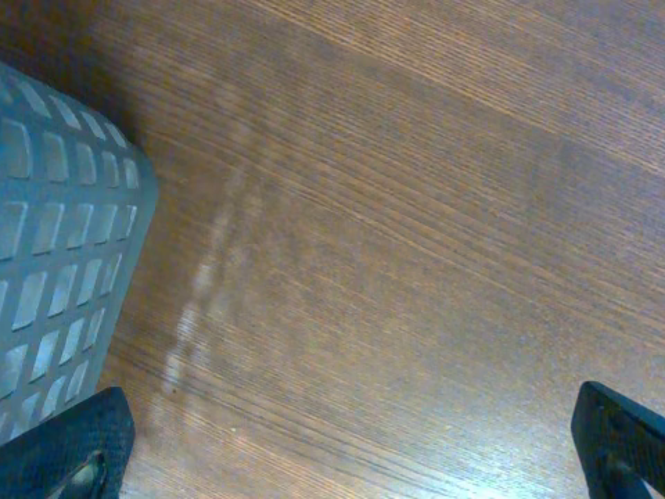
Q: What's the depth to the spot at (333, 424), in centimeters? A rough figure will do. Leave out the unit.
A: 32
Q: Straight-line distance, the spot at (467, 315) to the spot at (333, 424), in centimeters? A rough figure will do. Leave out the unit.
A: 12
Q: What's the z-distance of the spot at (244, 151) from the camera, in centimeters? A rough figure will do. Leave out the unit.
A: 31
Q: I want to know how far the spot at (424, 151) is from the camera. Answer in centimeters. A rough figure will do. Leave out the unit.
A: 29
Q: how far between the spot at (244, 151) and the spot at (424, 151)
Answer in centimeters. A rough figure will do. Leave out the unit.
A: 12
